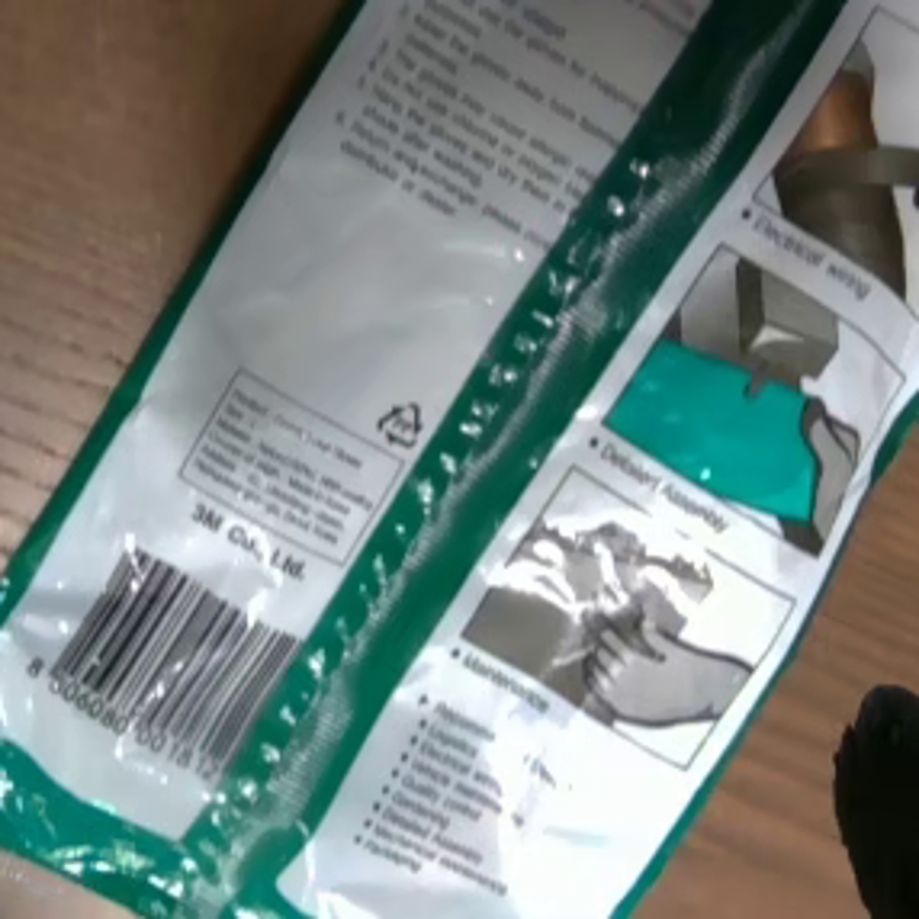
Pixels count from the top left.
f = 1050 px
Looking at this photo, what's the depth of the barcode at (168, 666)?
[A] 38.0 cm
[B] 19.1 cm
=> B
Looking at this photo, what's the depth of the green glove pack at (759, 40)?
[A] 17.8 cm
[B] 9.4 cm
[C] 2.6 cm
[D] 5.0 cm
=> A
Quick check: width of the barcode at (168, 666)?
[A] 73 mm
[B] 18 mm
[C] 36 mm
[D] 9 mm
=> C
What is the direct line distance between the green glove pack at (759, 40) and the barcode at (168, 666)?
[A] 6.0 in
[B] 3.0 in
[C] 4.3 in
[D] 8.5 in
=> A
